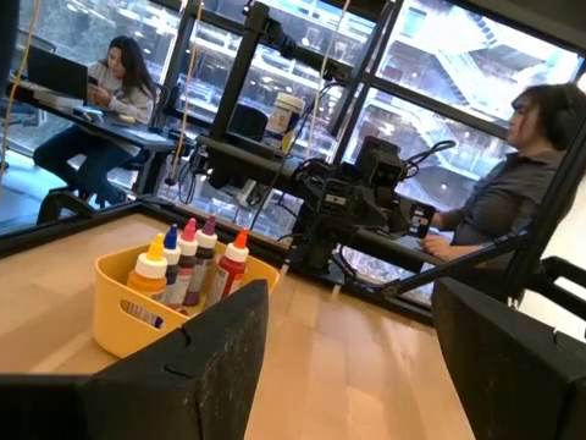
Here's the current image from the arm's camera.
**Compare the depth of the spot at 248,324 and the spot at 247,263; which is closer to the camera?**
The spot at 248,324 is closer to the camera.

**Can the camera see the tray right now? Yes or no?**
Yes.

